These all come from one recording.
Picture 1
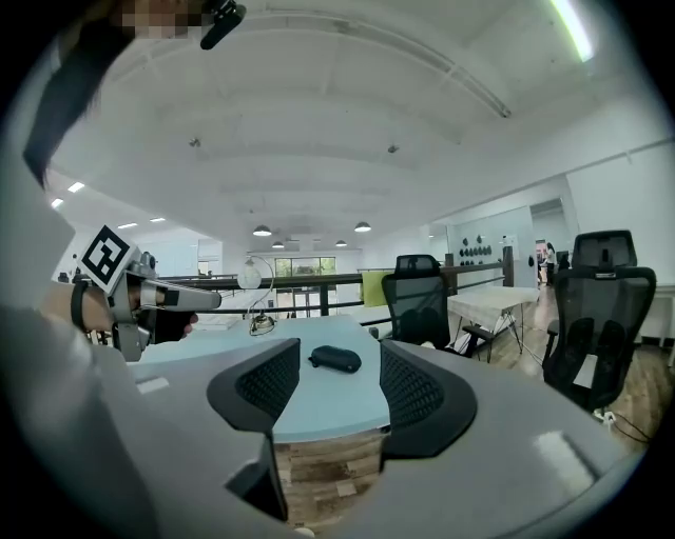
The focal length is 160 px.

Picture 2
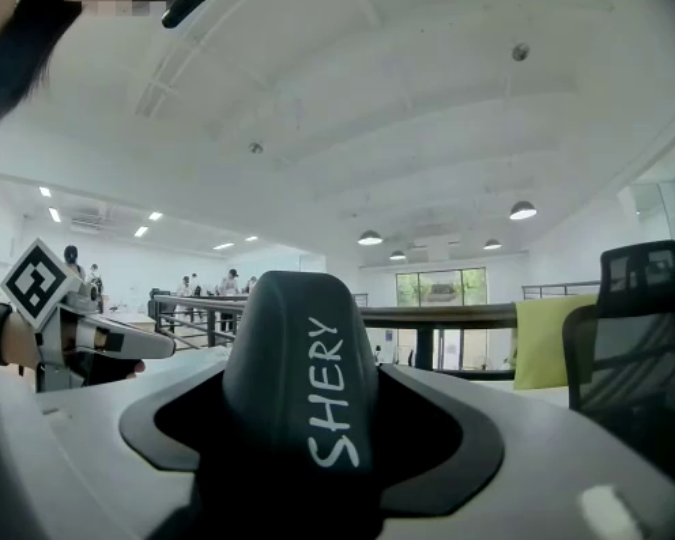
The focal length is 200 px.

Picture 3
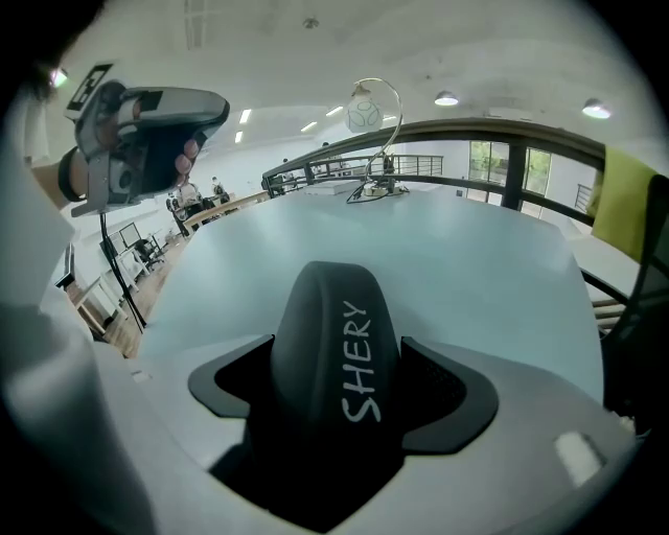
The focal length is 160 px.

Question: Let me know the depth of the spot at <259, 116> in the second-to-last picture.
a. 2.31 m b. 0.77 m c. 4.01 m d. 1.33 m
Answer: a

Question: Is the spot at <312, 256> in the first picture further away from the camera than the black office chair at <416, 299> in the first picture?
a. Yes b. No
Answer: a

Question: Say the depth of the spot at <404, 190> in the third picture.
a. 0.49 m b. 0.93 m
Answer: a

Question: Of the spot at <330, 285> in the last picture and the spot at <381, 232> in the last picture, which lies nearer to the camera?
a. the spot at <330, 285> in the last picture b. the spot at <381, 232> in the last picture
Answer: a

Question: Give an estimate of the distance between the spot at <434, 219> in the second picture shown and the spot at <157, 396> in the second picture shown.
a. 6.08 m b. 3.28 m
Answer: a

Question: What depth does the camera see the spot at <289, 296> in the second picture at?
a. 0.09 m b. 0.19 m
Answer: a

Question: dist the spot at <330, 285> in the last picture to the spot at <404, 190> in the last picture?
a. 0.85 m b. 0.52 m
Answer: b

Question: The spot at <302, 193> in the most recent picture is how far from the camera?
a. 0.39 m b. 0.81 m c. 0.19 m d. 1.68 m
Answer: b

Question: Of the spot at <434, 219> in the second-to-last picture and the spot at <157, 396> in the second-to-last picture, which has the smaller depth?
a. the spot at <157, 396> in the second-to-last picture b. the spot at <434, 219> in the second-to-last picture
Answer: a

